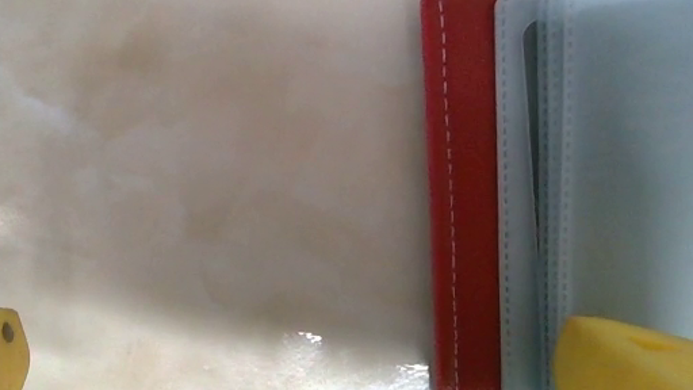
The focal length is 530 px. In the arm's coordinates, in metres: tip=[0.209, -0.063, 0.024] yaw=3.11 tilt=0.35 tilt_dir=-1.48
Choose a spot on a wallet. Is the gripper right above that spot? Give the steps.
Wallet: pixel (575, 79)
Going straight down, the gripper lands at: (294, 303)
Offset right in the image ~ 0.049 m
Offset up in the image ~ 0.046 m
Image right, in the arm's axes = (cos(yaw), sin(yaw)) = (cos(3.11), sin(3.11)) = (-1.000, 0.032)
Image up, in the arm's axes = (-sin(yaw), cos(yaw)) = (-0.032, -1.000)
Move = offset right * image right + offset up * image up = 0.049 * (-1.000, 0.032) + 0.046 * (-0.032, -1.000) = (-0.050, -0.044) m
Goal = tip + move = (0.209, -0.063) + (-0.050, -0.044) = (0.159, -0.107) m
Length of the move = sqrt((-0.050)**2 + (-0.044)**2) = 0.067 m
Lined up (within 0.02 m)? 0.067 >= 0.02, so no
